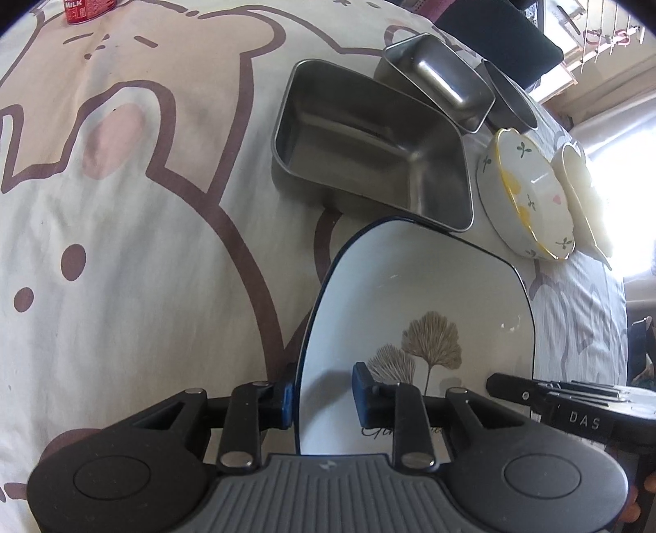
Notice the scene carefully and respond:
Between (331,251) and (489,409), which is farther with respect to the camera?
(331,251)

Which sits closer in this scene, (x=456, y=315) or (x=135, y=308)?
(x=135, y=308)

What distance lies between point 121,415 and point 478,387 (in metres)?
0.241

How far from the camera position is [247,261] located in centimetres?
17.0

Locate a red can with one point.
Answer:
[87,8]

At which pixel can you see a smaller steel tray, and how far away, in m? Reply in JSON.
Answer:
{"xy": [442, 77], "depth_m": 0.260}

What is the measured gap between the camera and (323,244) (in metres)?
0.188

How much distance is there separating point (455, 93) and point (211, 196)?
29.3 cm

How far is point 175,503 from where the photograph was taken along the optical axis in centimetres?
4.3

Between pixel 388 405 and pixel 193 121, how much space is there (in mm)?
205

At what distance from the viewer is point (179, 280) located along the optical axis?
154 millimetres

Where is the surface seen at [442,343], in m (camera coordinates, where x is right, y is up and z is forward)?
(0.082, -0.031, 0.204)

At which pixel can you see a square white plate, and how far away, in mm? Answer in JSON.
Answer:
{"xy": [410, 287], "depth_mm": 185}

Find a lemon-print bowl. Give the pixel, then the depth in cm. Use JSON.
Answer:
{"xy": [525, 192], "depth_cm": 28.2}

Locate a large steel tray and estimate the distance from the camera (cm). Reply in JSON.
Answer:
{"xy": [368, 143], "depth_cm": 21.6}

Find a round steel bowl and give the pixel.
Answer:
(508, 98)

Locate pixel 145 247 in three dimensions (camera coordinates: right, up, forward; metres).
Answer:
(-0.101, 0.029, 0.149)

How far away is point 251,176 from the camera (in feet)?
0.583

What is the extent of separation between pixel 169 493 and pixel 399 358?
0.528 feet

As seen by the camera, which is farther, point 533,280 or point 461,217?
point 533,280

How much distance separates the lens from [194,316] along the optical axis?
154mm

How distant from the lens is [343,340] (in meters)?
0.157

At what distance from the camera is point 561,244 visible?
0.852 feet
